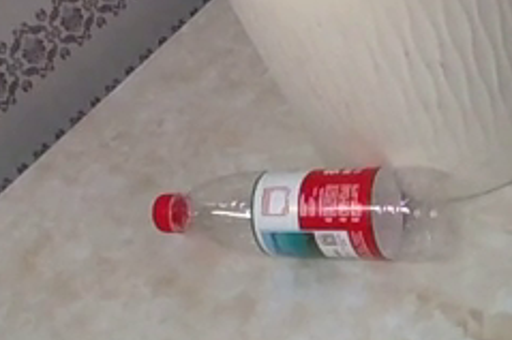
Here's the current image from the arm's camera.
1. gripper aperture needed for the bottle? Give it in meters. Roughly is fine. Answer in a sentence.
I'd estimate 0.06 meters.
2. What's the distance from my viewpoint to the bottle? Give it in meters. Roughly is fine. Tell me briefly.
0.57 meters, roughly.
